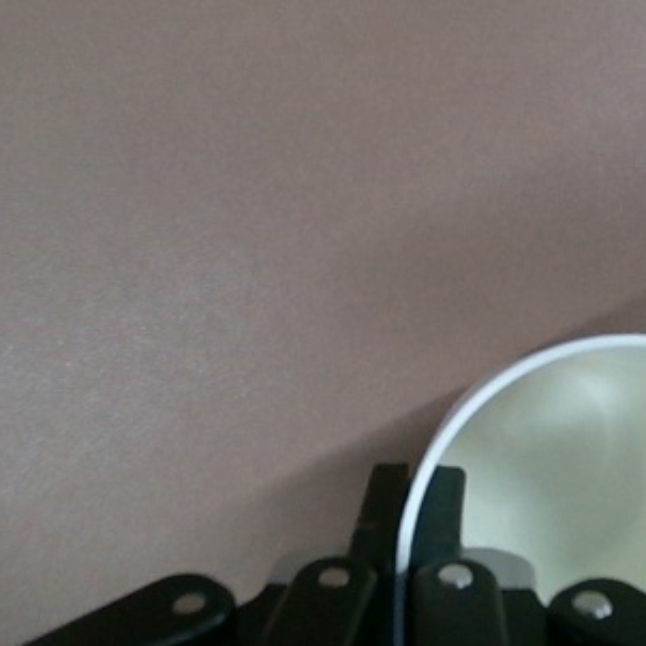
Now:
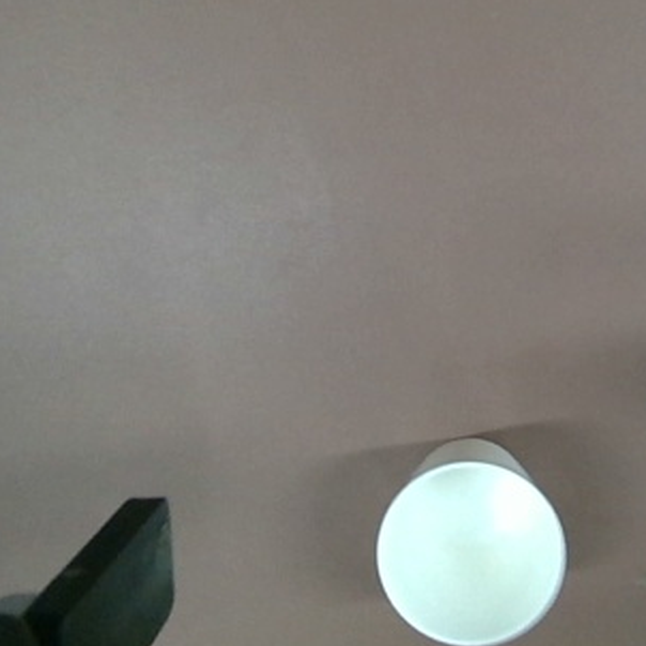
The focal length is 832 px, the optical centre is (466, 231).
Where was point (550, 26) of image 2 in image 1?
out of view
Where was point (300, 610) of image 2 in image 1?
out of view
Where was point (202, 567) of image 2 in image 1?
out of view
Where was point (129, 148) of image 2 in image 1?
out of view
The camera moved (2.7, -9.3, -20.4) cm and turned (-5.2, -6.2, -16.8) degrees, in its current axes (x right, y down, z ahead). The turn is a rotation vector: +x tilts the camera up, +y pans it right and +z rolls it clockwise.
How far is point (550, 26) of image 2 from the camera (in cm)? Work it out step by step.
In image 1: out of view, so can't triangulate
Estimated depth ≈ 42.3 cm
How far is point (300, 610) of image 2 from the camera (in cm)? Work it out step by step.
In image 1: out of view, so can't triangulate
Estimated depth ≈ 42.7 cm
